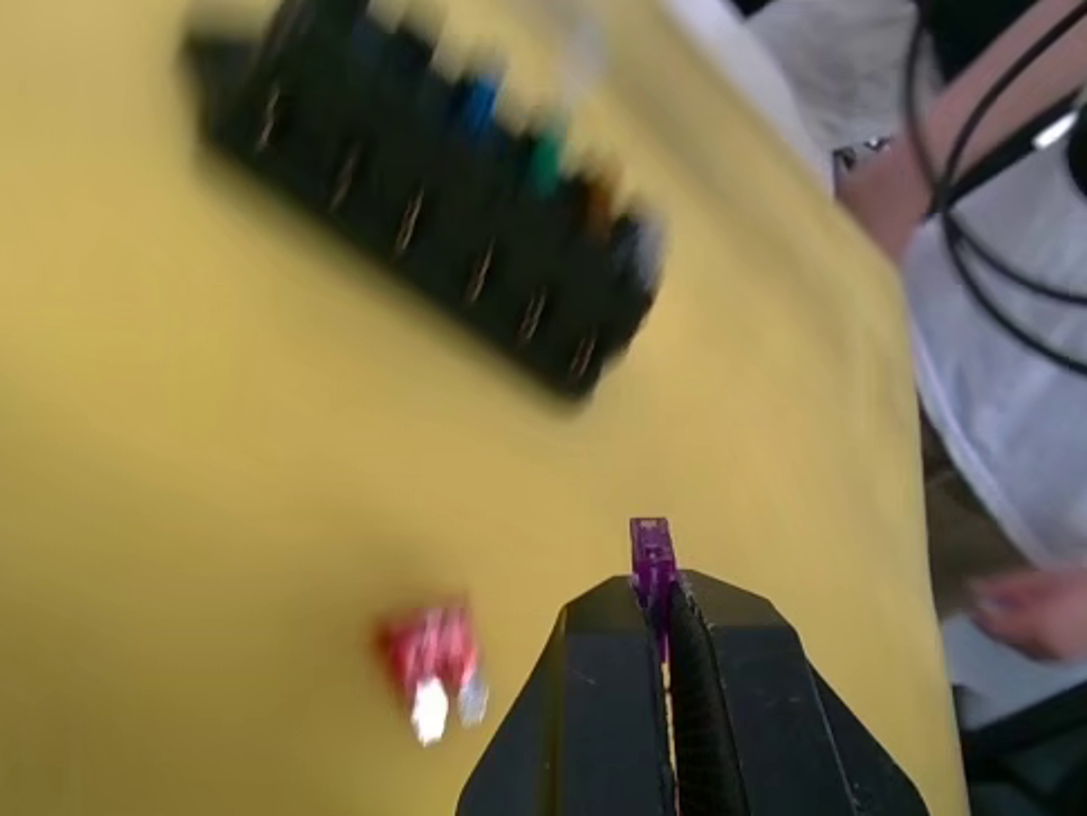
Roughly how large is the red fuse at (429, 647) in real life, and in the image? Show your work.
True size: about 1.7 cm
Edge pixels: (417, 610), (450, 708)
Apparent size = sqrt((450 - 417)^2 + (708 - 610)^2) = 103 px
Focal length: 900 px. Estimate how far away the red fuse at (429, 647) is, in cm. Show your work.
Distance from the camera = focal length * true size / apparent size = 900 * 1.7 / 103 = 14.9 cm
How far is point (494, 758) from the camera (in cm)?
6.9
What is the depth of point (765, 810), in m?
0.061
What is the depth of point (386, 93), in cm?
16.0
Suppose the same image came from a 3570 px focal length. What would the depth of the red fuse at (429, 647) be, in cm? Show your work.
Distance from the camera = focal length * true size / apparent size = 3570 * 1.7 / 103 = 58.9 cm
